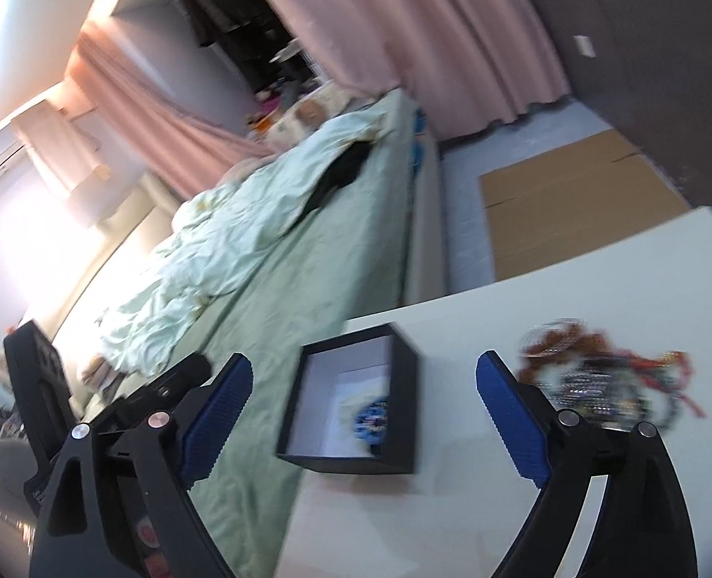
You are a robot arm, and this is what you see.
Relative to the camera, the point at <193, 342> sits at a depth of 0.696 meters.
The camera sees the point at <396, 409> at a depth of 0.218 meters.
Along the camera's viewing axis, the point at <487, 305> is 0.280 meters out.
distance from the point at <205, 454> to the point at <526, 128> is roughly 1.698 meters
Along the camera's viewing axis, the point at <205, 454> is 0.075 meters out.
